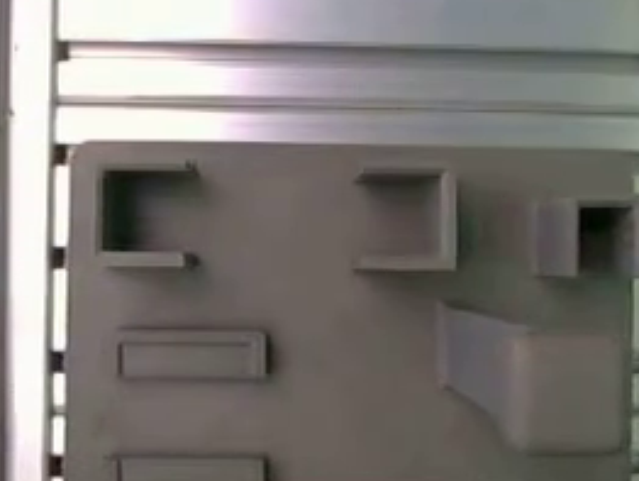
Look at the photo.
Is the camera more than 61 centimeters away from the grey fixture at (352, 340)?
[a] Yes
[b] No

[b]

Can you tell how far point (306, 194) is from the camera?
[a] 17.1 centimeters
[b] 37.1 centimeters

[b]

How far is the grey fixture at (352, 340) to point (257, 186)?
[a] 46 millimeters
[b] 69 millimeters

[b]

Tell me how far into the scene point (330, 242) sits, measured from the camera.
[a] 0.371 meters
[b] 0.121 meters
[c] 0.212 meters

[a]

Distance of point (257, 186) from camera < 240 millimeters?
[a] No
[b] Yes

[a]

